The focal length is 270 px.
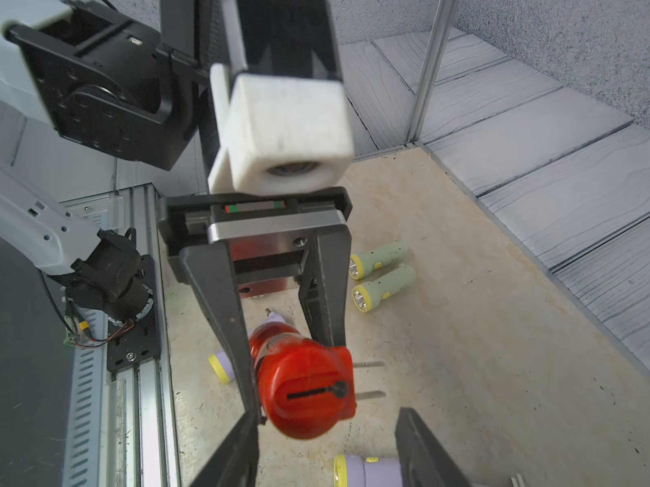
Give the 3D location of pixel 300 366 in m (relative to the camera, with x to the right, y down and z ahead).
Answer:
(-0.010, 0.046, 0.107)

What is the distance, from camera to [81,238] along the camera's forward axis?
0.339 m

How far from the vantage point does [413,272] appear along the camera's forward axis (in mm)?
490

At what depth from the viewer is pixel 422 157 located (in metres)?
0.748

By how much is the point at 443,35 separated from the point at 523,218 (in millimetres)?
426

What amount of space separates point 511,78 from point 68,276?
817 millimetres

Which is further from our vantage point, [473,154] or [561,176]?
[473,154]

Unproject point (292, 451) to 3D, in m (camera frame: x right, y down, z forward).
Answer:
(-0.043, 0.259, 0.351)

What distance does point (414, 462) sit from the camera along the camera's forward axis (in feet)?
0.234

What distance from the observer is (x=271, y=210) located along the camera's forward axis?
0.474 ft

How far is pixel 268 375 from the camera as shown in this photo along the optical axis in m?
0.108

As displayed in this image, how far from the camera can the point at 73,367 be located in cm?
40.9

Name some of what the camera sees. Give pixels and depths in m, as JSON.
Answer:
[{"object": "plug", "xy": [369, 394], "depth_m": 0.392}]

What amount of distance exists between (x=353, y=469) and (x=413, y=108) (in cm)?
76.0

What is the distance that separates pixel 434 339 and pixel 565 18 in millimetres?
550

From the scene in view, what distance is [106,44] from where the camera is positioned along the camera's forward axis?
174 millimetres

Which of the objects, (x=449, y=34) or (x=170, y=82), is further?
(x=449, y=34)

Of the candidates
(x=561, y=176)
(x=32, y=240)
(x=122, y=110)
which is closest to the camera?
(x=122, y=110)
